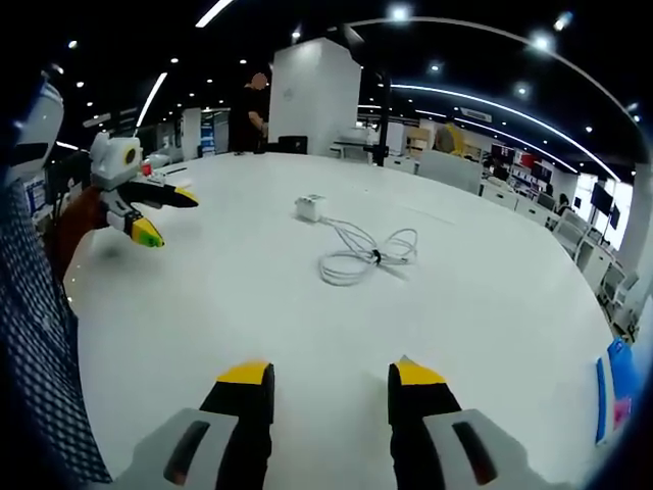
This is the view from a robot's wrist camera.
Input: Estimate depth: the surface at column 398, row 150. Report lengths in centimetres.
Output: ~219.2 centimetres
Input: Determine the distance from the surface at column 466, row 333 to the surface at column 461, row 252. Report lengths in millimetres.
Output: ~172 millimetres
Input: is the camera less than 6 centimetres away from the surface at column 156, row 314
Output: no
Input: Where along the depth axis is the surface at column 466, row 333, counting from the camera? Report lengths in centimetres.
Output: ~15.9 centimetres
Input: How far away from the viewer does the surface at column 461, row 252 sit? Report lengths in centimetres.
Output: ~29.0 centimetres
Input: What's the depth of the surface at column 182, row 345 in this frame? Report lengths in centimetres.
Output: ~12.8 centimetres
